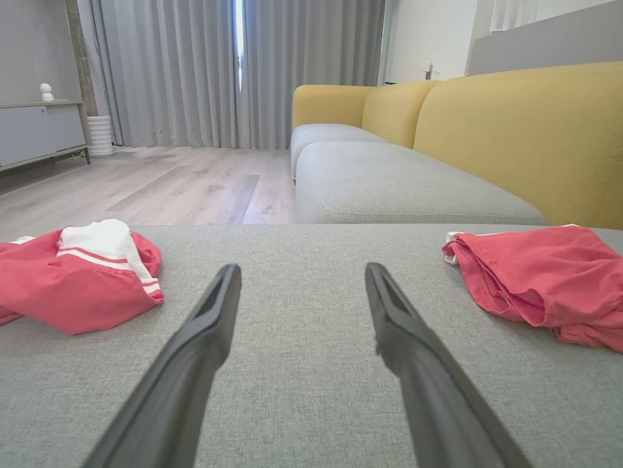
Operator: Tell me the distance from the viewpoint to the spot at pixel (348, 233). Roughly is fine. Answer in a sentence.
Robot: The range from the camera to the spot at pixel (348, 233) is 47cm.
Operator: Determine the distance from the spot at pixel (348, 233) to the spot at pixel (440, 22). Roughly is fine. Answer in a sentence.
Robot: The straight-line distance between the spot at pixel (348, 233) and the spot at pixel (440, 22) is 226cm.
Operator: Which is at less depth: the spot at pixel (302, 305) or the spot at pixel (433, 394)? Answer in a sentence.
Robot: When the spot at pixel (302, 305) and the spot at pixel (433, 394) are compared by distance to the camera, the closer is the spot at pixel (433, 394).
Operator: What is the depth value of the spot at pixel (440, 22)? Roughly is fine. Answer in a sentence.
Robot: The depth of the spot at pixel (440, 22) is 209cm.
Operator: Quick one: depth of the spot at pixel (65, 87)? Roughly is fine. Answer in a sentence.
Robot: In camera coordinates, the spot at pixel (65, 87) has a depth of 271cm.
Operator: Find the real distance, not the image one, between the spot at pixel (65, 87) and the spot at pixel (433, 394). Roughly is fine. Answer in a sentence.
Robot: The real-world distance between the spot at pixel (65, 87) and the spot at pixel (433, 394) is approximately 368cm.
